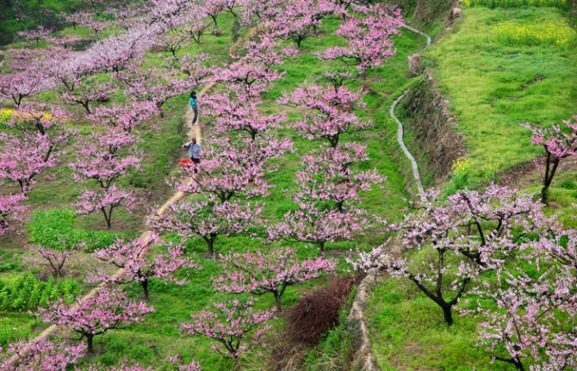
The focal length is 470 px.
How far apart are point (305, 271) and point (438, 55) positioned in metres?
21.0

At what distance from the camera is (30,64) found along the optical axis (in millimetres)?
56062

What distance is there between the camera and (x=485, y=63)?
100 ft

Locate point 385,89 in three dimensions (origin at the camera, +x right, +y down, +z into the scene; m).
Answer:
(7.84, -7.73, 38.34)

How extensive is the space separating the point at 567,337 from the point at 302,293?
33.8 ft

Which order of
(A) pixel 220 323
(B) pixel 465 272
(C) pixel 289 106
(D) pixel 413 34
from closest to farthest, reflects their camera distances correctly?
(B) pixel 465 272 < (A) pixel 220 323 < (C) pixel 289 106 < (D) pixel 413 34

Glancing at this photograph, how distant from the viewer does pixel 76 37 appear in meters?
66.1

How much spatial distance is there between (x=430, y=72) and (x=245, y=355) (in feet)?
74.7

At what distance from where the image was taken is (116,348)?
60.7 ft

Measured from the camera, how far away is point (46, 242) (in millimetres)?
25688

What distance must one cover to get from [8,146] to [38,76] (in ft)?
53.8

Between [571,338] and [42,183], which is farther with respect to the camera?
[42,183]

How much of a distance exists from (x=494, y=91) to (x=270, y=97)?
17112 mm

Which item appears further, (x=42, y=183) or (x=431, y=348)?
(x=42, y=183)

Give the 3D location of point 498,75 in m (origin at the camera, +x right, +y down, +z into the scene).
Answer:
(12.64, -6.65, 28.58)

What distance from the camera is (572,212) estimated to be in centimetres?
1545

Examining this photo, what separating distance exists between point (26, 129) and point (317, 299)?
30140 mm

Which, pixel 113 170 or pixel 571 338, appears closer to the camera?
pixel 571 338

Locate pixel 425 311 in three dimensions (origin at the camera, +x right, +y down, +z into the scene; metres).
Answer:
(4.02, 3.68, 13.88)

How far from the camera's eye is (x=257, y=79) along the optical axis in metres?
38.8

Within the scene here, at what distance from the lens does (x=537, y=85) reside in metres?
26.2

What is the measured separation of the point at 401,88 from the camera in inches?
1411

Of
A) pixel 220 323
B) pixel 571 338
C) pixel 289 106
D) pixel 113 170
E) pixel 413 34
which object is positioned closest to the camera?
pixel 571 338
